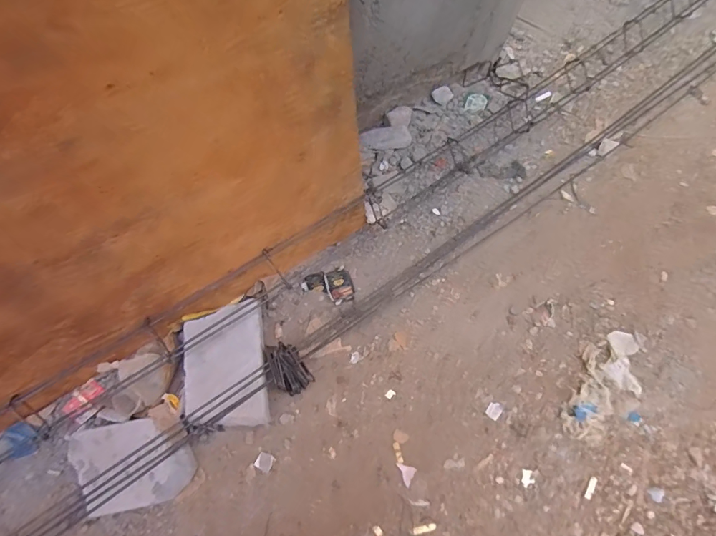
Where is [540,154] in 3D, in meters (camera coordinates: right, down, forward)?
(0.601, -0.373, 1.339)

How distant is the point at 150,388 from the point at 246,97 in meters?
0.75

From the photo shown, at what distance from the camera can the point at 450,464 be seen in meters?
1.04

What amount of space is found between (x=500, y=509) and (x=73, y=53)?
4.067ft

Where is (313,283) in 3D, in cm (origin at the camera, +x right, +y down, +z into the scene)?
(-13.0, 4.4, 118.0)

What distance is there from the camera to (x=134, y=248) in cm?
82.6

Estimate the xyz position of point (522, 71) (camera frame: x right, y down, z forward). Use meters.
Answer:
(0.571, -0.682, 1.412)

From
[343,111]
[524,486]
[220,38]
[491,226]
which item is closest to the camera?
[220,38]

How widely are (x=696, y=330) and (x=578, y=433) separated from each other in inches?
18.94

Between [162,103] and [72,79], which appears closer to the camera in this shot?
[72,79]

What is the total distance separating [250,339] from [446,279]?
0.58 metres

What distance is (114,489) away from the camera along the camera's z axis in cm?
92.1

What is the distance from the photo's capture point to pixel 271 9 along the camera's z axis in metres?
0.64

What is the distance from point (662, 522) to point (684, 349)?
1.500 ft

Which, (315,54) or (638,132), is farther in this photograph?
(638,132)

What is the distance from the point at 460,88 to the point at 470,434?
3.593ft

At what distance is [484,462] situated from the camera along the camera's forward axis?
1046 mm

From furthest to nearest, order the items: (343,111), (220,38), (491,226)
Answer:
(491,226)
(343,111)
(220,38)

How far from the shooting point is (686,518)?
100.9 cm

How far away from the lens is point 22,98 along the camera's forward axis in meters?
0.53

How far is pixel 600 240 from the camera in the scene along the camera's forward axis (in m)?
1.27

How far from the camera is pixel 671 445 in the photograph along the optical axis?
1066 millimetres
